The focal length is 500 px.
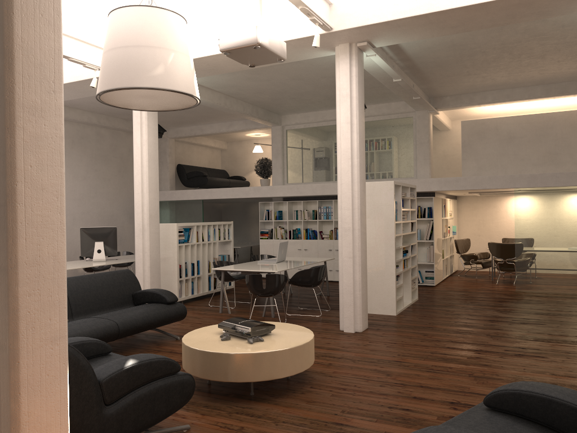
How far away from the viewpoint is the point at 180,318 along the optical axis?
27.5 feet

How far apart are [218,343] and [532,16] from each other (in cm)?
662

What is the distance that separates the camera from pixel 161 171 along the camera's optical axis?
61.4 ft

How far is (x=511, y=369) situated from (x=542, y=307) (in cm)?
484

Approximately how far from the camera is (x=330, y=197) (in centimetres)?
1571

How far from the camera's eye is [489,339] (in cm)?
801

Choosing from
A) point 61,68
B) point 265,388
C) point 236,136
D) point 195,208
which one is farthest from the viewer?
point 236,136

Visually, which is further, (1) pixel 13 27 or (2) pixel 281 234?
(2) pixel 281 234

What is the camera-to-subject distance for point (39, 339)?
310 cm

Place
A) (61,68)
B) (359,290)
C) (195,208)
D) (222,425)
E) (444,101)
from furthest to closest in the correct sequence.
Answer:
(195,208), (444,101), (359,290), (222,425), (61,68)

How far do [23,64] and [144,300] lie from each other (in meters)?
6.08

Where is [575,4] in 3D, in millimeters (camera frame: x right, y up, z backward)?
(4121, 3037, -7173)

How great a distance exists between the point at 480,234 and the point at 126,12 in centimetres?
1448

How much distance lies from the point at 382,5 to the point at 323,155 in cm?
843

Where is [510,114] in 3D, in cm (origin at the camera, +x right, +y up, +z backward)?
(746, 344, -1682)

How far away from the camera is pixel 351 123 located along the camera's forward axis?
8.67 m

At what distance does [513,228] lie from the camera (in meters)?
16.9

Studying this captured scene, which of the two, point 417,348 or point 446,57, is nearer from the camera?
point 417,348

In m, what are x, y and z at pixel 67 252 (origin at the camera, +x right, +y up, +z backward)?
(-6.62, -1.07, -14.99)

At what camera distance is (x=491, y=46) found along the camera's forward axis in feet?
32.5

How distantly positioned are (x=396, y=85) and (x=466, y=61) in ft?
5.12

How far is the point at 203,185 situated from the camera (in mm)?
18647

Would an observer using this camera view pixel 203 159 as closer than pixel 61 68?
No
